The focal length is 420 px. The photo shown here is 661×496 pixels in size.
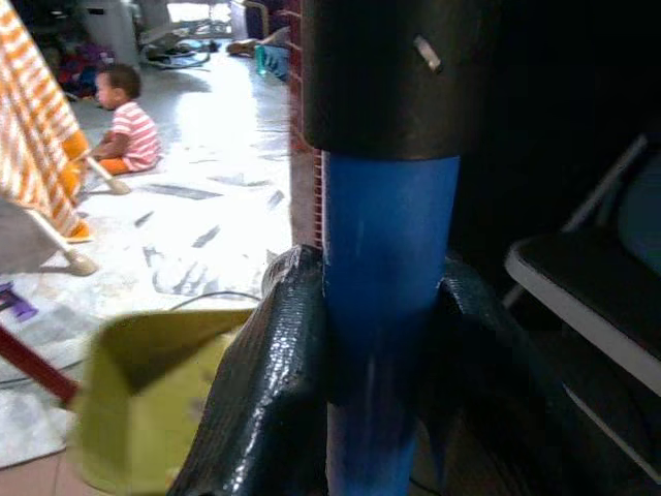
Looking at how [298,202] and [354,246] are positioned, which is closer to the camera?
[354,246]

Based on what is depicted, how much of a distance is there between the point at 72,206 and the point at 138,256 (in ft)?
0.907

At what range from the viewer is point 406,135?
0.185 feet

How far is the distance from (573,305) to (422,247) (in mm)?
689

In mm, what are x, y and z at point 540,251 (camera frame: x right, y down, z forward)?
(379, 16, 757)

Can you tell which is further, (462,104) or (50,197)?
(50,197)

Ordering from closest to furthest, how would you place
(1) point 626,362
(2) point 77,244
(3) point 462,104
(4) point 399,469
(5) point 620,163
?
(3) point 462,104
(4) point 399,469
(1) point 626,362
(5) point 620,163
(2) point 77,244

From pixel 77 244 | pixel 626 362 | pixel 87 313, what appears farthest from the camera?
pixel 77 244

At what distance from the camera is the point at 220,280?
1.277 metres

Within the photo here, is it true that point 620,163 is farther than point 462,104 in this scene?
Yes

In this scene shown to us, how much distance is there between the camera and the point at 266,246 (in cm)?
142.3

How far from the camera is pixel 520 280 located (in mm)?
728

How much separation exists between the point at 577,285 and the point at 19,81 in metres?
1.441

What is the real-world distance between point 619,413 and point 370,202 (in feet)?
3.397

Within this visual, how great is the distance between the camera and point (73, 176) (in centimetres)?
133.5

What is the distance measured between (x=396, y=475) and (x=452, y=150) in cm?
7.4

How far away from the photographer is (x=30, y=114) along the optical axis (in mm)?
1190

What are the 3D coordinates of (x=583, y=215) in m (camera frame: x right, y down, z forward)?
(0.504, -0.055, 0.838)

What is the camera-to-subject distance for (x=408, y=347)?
72mm

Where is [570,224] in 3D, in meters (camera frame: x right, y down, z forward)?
(0.485, -0.037, 0.848)

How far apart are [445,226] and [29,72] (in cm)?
149.6

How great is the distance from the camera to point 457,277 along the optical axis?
72 millimetres

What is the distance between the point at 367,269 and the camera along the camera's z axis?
0.065 m
